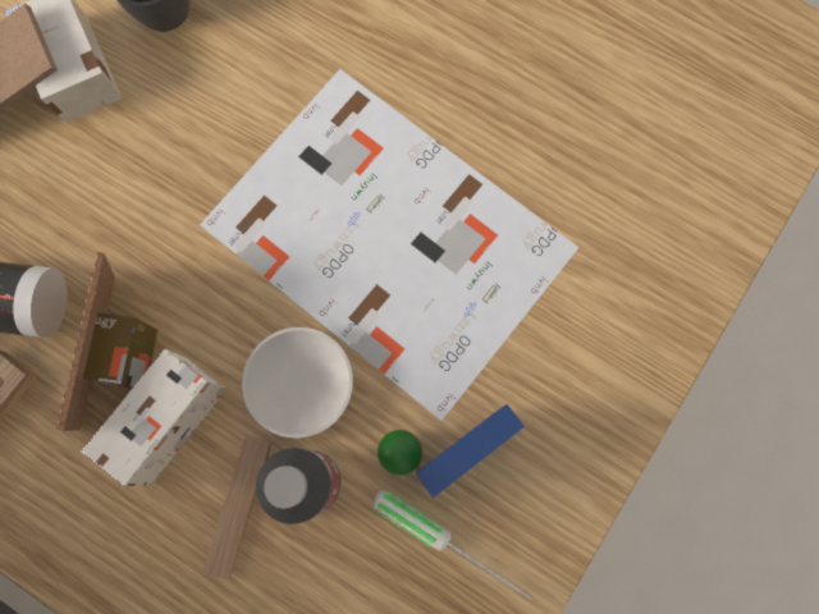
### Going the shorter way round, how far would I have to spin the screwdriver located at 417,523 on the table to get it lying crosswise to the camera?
approx. 32°

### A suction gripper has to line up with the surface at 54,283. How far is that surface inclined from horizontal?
approx. 90°

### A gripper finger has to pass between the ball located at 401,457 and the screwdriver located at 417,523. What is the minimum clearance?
approx. 0.6 inches

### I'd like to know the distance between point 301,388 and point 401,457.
approx. 4.6 inches

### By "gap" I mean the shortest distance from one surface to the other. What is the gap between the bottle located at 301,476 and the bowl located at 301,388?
approx. 0.4 inches

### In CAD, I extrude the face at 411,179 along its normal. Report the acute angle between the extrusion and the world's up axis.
approx. 0°

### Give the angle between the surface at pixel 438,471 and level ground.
approx. 0°

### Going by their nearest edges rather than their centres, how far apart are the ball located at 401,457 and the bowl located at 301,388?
approx. 1.6 inches

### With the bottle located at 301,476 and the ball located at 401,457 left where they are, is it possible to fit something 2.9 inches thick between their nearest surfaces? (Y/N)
N

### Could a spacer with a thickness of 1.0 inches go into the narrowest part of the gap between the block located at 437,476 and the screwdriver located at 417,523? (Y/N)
N

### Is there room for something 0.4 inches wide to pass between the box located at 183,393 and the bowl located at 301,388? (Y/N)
Y

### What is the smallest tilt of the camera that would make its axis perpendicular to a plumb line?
approx. 78°

